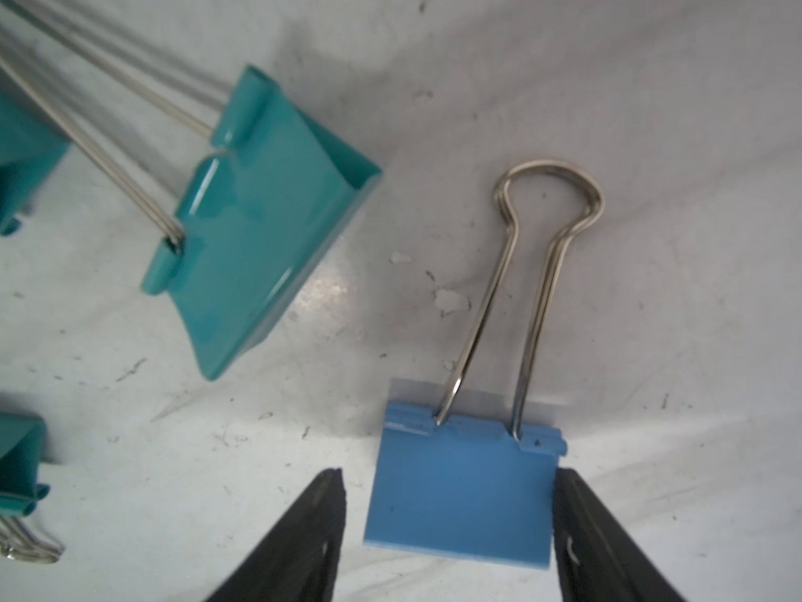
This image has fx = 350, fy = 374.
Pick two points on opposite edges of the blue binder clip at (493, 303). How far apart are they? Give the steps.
True size ≈ 9.4 cm
Edges: (455, 556), (515, 167)
Size in pixels = √((515 − 455)² + (556 − 167)²) = 394 px
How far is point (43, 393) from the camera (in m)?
0.10
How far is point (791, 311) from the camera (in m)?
0.09
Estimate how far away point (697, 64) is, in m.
0.06
